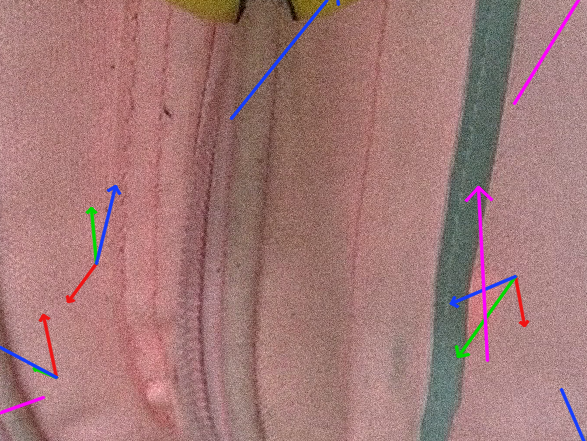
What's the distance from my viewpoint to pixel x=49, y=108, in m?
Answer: 0.13
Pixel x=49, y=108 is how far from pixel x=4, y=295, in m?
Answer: 0.04
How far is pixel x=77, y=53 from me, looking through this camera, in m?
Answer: 0.12
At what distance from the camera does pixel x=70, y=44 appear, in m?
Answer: 0.12
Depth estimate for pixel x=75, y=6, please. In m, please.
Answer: 0.12
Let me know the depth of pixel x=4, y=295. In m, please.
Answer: 0.14
